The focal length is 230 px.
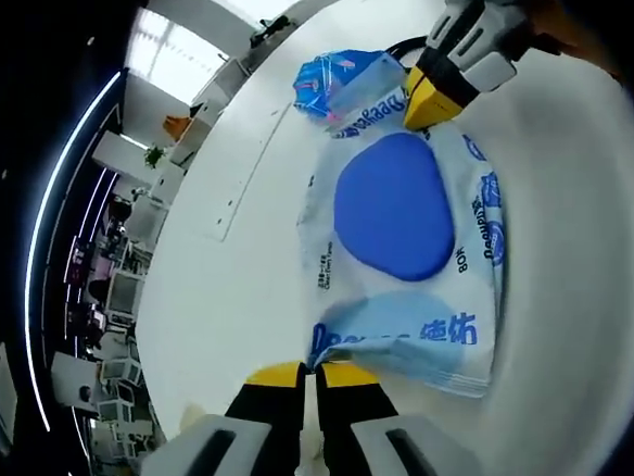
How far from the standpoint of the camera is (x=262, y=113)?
0.45 m

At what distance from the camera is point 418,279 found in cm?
11.6

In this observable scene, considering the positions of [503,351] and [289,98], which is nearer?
[503,351]

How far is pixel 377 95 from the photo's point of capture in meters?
0.17

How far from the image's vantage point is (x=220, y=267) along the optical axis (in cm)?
29.7

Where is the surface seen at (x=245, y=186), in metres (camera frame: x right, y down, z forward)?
(-0.109, -0.080, 0.338)

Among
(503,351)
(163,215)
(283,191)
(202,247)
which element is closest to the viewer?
(503,351)

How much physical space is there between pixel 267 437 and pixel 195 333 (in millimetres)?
304

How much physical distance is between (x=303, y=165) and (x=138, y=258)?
3428 millimetres

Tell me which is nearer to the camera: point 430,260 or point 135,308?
point 430,260

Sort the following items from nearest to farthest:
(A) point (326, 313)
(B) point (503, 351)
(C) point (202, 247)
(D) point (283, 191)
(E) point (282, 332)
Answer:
(B) point (503, 351) → (A) point (326, 313) → (E) point (282, 332) → (D) point (283, 191) → (C) point (202, 247)

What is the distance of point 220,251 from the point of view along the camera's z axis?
31.2cm

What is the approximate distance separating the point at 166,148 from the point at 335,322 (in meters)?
4.01

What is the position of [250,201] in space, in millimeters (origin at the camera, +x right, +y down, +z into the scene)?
(-92, -51, 309)

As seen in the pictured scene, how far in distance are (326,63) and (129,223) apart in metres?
2.72

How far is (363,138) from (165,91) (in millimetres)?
5079

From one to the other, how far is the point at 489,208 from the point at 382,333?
0.09 meters

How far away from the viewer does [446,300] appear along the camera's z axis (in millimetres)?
99

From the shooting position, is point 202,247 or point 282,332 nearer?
point 282,332

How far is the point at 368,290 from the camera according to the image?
131 mm

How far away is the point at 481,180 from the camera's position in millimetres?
107

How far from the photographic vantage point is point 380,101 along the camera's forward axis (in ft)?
0.52

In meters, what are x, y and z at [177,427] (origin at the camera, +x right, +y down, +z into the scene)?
(-0.258, 0.338, 0.252)
